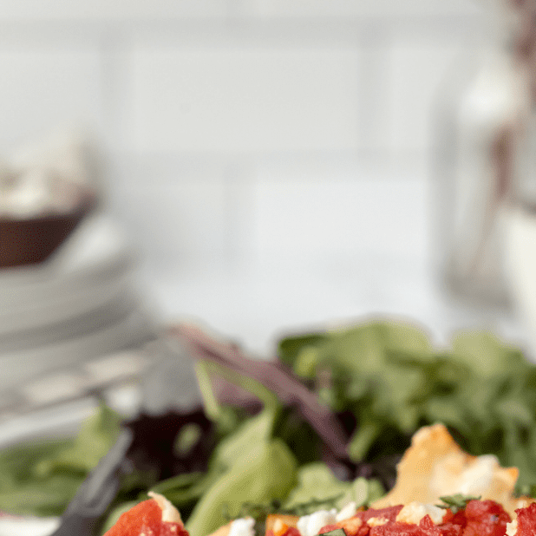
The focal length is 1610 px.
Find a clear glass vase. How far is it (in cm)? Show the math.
Pixel: (495, 166)
Endpoints: (464, 299), (518, 62)
Apparent size = √((518 - 464)² + (299 - 62)²) = 243 px
Real size ≈ 13.7 cm
Depth = focal length · real size / apparent size = 1610 · 13.7 / 243 = 90.8 cm
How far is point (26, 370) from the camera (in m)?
0.66
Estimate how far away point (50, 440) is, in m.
0.54
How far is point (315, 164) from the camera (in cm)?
113.3
